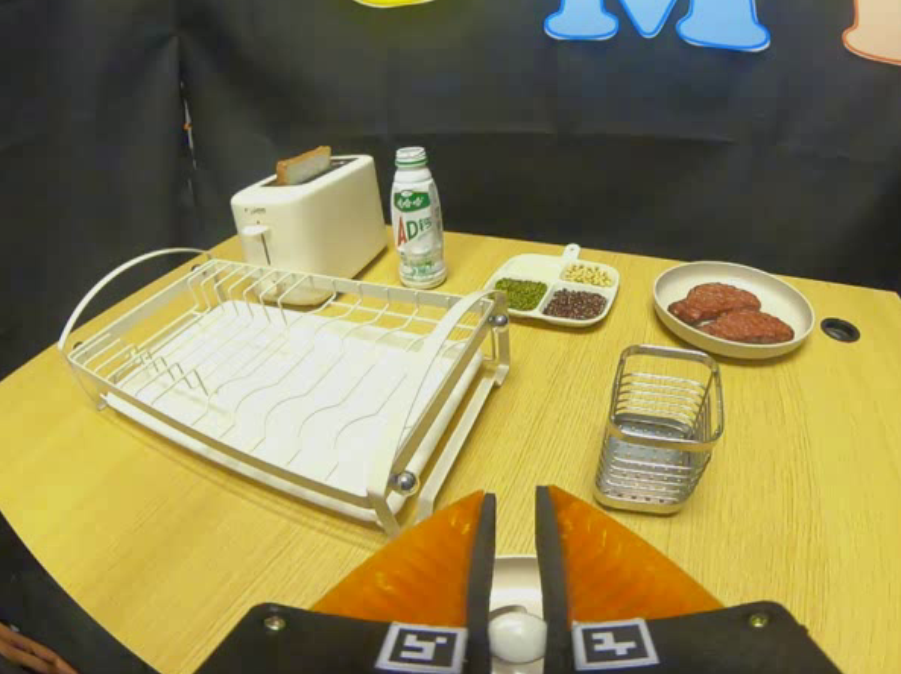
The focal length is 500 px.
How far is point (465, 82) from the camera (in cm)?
71.1
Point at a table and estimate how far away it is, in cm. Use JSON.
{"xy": [859, 492], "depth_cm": 30.4}
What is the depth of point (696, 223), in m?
0.745
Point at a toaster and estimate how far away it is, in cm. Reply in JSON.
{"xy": [312, 211], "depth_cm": 51.8}
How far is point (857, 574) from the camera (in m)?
0.234
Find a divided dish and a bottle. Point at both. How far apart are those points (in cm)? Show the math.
Divided dish: pixel (555, 287), depth ≈ 60.1 cm
Bottle: pixel (417, 219), depth ≈ 56.5 cm
Difference across the image ≈ 18.6 cm
Depth difference = 60.1 − 56.5 = 3.6 cm
Straight-line distance = √(difference across the image² + depth difference²) = √(18.6² + 3.6²) = 18.9 cm
